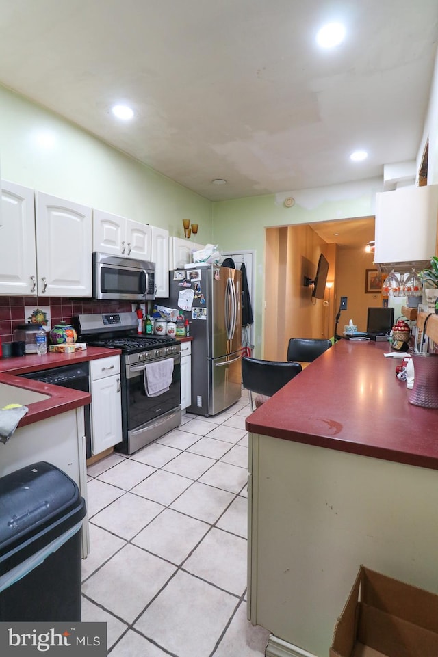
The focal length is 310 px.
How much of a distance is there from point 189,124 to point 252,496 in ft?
9.15

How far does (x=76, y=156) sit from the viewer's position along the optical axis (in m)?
2.68

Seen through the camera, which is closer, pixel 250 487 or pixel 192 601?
pixel 250 487

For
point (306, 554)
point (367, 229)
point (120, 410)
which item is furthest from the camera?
point (367, 229)

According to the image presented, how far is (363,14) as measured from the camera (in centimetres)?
160

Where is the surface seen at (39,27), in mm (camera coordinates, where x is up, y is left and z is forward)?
(1644, 981, 1698)

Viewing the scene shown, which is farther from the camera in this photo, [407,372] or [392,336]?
[392,336]

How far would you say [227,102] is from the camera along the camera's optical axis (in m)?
2.32

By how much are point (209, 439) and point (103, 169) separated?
107 inches

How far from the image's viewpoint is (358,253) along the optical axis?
8.45 m

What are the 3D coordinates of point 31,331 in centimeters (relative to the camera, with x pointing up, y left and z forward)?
(-2, 140, 231)

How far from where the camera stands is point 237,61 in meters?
1.93

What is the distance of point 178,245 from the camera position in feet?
11.8

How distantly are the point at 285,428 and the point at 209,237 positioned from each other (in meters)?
4.01

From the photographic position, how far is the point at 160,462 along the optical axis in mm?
2482

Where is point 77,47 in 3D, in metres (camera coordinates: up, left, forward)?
(1.65, 0.83, 1.83)

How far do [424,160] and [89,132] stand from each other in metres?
2.85

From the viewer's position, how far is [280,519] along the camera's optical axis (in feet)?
3.46

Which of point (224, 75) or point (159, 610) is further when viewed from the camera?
point (224, 75)

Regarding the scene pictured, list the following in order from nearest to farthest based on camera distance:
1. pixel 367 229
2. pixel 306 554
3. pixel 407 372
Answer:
pixel 306 554 < pixel 407 372 < pixel 367 229

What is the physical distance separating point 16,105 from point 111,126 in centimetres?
69

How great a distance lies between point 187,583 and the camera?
142 centimetres

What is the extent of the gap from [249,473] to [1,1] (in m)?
2.50
